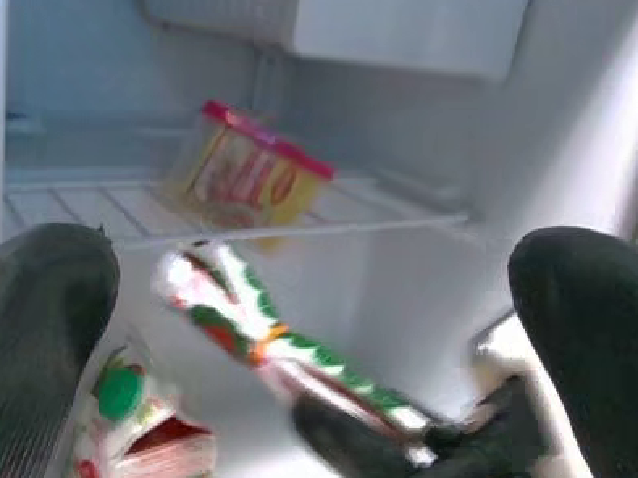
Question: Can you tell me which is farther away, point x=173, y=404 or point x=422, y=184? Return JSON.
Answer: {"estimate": "point x=422, y=184"}

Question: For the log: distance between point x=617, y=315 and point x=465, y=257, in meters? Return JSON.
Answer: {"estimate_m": 0.371}

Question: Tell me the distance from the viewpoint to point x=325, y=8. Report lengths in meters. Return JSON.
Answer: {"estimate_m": 0.327}

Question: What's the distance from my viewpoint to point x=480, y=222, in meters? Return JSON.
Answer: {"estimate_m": 0.439}

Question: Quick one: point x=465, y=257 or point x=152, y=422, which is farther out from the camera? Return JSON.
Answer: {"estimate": "point x=465, y=257"}

